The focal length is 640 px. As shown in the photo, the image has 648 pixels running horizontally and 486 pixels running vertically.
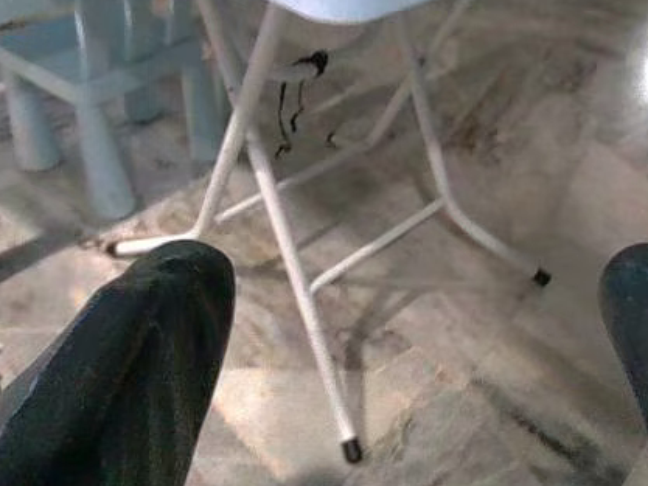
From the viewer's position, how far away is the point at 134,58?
3.921ft

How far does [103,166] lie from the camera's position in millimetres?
1210

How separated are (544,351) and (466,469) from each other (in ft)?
0.888

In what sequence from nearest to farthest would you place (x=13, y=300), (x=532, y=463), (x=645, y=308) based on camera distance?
(x=645, y=308) < (x=532, y=463) < (x=13, y=300)

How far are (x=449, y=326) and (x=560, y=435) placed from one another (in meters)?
0.258

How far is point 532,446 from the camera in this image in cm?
92.3

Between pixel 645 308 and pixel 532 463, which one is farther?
pixel 532 463

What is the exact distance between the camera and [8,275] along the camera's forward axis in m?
1.178

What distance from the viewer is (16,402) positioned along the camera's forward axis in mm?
63

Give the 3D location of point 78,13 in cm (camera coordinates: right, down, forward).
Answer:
(-39.6, -37.3, 104.3)

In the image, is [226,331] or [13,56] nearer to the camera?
[226,331]

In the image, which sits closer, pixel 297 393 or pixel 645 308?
pixel 645 308

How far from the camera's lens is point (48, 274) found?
1.180 metres

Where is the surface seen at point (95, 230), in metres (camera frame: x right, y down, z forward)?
(-0.444, -0.024, 1.265)

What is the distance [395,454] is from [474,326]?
28.9cm

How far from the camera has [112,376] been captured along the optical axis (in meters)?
0.065

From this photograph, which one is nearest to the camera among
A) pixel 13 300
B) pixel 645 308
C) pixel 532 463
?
pixel 645 308

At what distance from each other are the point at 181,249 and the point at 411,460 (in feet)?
2.914

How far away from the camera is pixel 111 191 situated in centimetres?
124.5

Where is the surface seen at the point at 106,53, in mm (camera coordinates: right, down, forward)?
(-380, -333, 1127)

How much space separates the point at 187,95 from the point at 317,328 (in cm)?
66.1

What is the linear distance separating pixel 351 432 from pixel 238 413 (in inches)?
7.26

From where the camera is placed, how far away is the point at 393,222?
50.96 inches
